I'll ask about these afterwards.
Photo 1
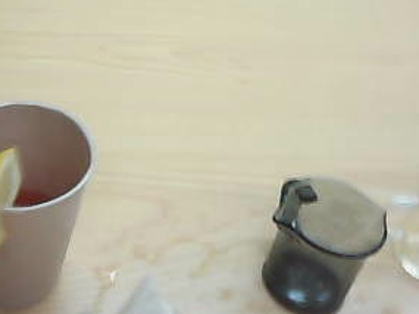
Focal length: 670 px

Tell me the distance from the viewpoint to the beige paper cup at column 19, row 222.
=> Looks like 30.4 cm.
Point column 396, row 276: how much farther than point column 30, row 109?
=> Around 9.3 cm, I think.
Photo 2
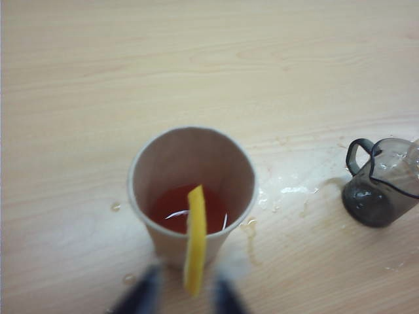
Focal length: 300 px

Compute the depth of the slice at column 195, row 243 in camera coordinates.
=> It's about 12.2 cm away.
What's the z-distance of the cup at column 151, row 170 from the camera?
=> Roughly 18.7 cm from the viewpoint.
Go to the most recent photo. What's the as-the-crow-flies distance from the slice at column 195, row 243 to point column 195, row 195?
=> approx 2.4 cm
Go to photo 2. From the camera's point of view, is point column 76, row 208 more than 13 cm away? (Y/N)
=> Y.
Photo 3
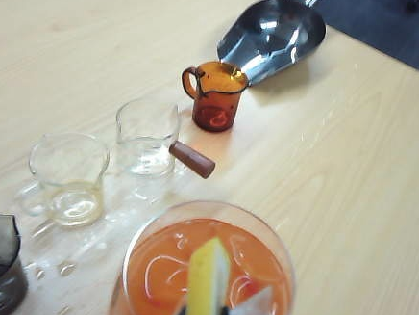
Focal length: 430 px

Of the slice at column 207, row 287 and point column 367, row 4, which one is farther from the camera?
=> Farther: point column 367, row 4
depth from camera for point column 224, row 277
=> Roughly 10.3 cm.
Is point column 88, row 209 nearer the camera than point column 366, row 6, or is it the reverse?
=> The nearer one is point column 88, row 209.
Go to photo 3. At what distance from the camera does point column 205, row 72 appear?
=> About 48.1 cm from the camera.
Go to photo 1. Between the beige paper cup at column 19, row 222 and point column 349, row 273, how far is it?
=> It comes to 18.1 cm.
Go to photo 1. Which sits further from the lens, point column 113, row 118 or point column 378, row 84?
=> It's point column 378, row 84.
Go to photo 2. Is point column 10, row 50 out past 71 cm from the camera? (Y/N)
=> N.
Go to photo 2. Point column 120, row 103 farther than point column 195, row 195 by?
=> My estimate is 18.6 cm.
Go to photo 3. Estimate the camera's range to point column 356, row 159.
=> Somewhere near 50.7 cm.
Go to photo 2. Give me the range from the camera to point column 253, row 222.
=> Around 25.7 cm.
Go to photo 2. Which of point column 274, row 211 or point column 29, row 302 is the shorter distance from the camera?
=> Point column 29, row 302 is nearer.
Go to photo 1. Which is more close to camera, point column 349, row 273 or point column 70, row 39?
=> Should be point column 349, row 273.
